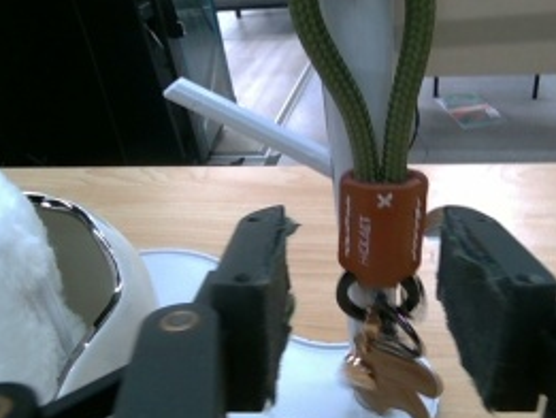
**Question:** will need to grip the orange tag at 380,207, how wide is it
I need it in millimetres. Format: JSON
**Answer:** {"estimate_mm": 24}

